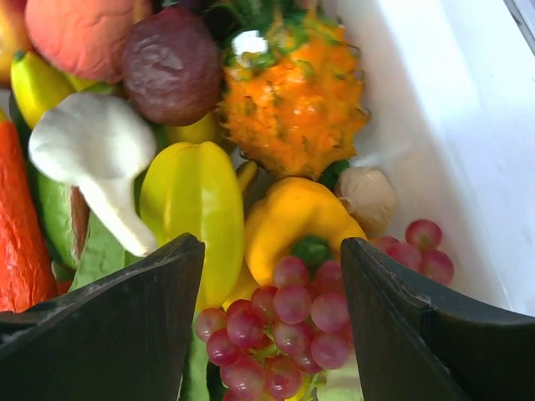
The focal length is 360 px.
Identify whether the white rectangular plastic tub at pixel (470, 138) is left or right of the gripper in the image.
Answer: right
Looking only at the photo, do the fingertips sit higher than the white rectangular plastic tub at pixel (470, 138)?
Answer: no
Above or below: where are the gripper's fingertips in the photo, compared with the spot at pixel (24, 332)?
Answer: above
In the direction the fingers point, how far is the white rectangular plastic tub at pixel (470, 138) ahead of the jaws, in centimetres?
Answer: approx. 3 cm
